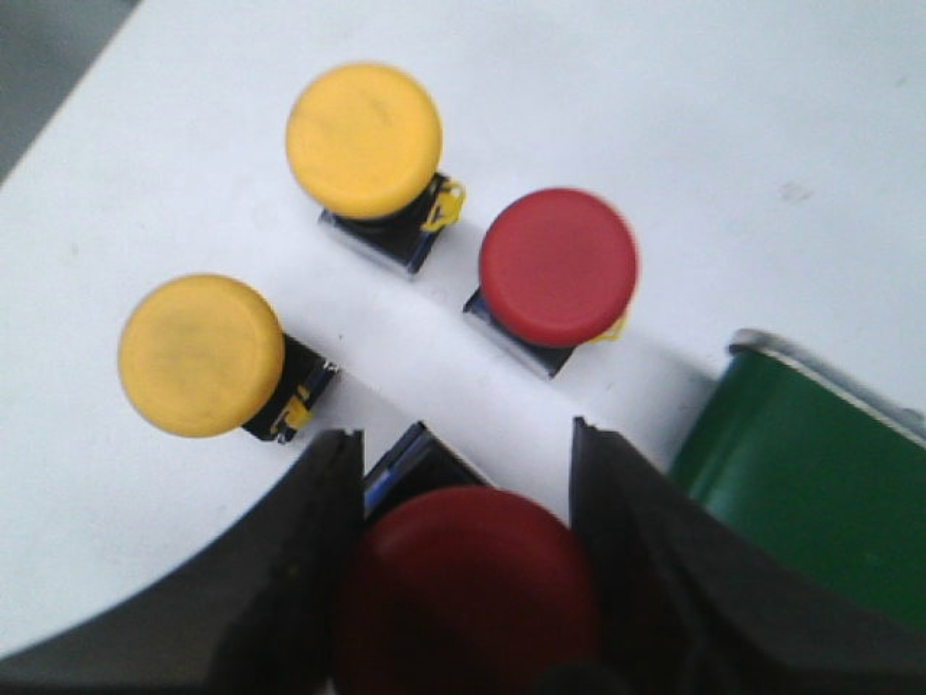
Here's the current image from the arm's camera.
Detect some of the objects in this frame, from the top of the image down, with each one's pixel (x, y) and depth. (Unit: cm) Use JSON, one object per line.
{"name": "yellow cylinder", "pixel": [363, 139], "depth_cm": 17.7}
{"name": "yellow cylinder", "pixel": [201, 355], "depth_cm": 16.7}
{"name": "green box", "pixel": [821, 472], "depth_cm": 16.8}

